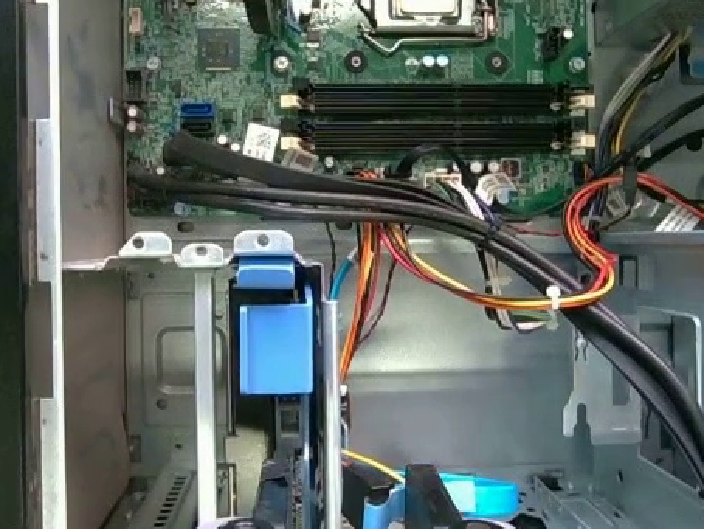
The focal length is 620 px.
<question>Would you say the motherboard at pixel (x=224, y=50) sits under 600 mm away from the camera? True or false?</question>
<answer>true</answer>
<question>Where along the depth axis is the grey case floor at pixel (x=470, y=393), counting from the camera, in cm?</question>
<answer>It's roughly 34.6 cm from the lens.</answer>
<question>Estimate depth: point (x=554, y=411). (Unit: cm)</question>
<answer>Roughly 35.1 cm.</answer>
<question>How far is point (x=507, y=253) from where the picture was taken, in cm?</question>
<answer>26.3 cm or so.</answer>
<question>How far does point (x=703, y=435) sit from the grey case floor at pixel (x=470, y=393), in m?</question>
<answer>Roughly 0.138 m in a straight line.</answer>
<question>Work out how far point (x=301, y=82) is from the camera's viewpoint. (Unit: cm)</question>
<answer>29.7 cm, roughly.</answer>
